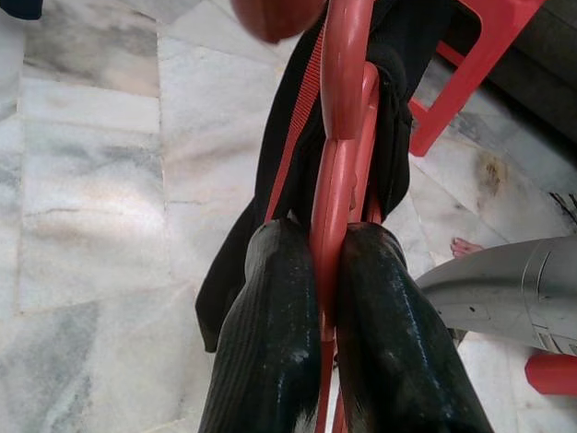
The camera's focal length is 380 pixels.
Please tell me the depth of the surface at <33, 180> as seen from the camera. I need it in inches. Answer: 31 inches
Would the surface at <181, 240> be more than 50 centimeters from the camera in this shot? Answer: yes
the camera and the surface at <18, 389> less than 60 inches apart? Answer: yes
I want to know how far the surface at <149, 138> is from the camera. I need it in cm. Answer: 90 centimeters
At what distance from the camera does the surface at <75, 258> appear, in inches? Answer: 29 inches
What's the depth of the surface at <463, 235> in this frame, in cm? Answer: 106 centimeters
